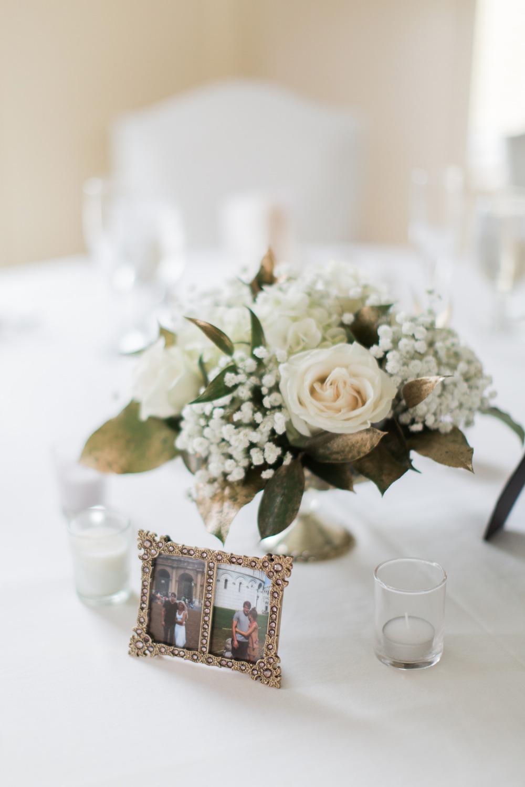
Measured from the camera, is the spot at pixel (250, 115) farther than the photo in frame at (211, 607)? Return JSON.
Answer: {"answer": true}
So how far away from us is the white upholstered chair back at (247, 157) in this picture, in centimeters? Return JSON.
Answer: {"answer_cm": 195.9}
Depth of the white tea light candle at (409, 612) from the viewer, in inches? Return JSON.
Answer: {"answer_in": 27.3}
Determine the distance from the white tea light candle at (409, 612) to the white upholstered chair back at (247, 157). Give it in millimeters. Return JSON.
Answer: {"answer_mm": 1383}
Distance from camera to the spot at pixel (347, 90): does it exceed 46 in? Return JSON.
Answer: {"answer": true}
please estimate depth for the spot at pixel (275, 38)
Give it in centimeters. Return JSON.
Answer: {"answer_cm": 243.3}
